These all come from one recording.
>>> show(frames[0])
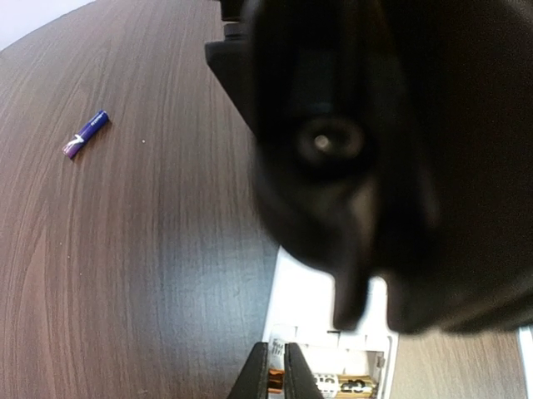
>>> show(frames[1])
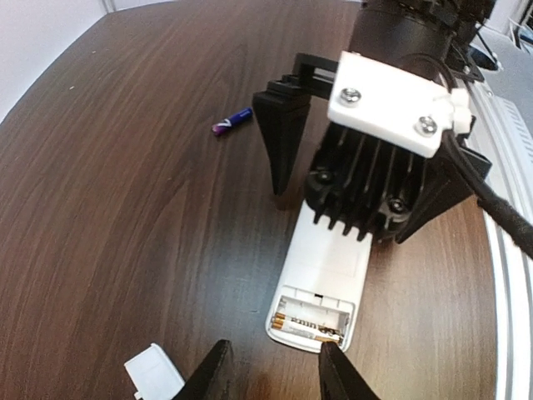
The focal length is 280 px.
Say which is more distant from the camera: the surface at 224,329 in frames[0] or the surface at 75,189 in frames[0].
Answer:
the surface at 75,189 in frames[0]
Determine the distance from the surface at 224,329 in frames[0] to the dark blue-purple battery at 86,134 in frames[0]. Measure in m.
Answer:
0.165 m
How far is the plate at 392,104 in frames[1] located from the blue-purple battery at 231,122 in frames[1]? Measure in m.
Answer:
0.198 m
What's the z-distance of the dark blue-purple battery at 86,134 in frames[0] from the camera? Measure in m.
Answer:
0.168 m
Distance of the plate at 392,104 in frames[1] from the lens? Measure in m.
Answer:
0.079 m
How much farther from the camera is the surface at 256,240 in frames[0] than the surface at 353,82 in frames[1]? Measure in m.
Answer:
0.051 m
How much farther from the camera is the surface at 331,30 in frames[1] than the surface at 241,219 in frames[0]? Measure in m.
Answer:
0.226 m
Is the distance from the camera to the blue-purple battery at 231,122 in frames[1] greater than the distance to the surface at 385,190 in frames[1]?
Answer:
yep
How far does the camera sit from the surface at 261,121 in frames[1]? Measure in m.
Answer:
0.161 m
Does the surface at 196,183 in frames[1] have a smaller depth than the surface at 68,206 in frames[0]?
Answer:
nope
